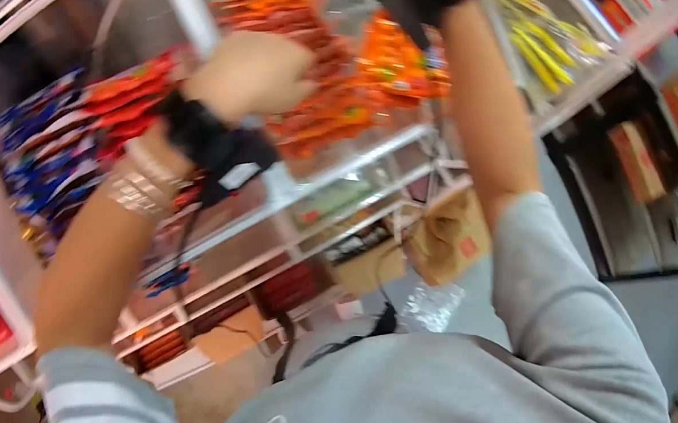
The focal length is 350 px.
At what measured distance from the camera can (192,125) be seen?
0.665 feet

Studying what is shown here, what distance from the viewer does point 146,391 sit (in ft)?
0.748

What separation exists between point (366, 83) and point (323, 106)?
0.058 meters

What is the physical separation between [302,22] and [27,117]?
34.5 cm

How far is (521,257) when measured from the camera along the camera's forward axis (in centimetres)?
25.9

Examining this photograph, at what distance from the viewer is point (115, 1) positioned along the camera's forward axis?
11.52 inches

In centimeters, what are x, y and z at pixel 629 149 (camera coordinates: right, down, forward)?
(121.2, -26.6, 106.7)

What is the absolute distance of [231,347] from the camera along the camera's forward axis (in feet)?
3.664

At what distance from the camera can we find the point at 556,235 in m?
0.255

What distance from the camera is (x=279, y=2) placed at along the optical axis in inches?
13.37

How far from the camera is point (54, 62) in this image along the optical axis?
0.317 m

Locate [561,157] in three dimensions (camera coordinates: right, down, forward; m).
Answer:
(1.115, -0.275, 1.486)

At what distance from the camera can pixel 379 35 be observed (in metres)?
0.419

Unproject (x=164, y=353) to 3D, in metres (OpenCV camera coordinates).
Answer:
(-0.516, 0.425, 0.895)
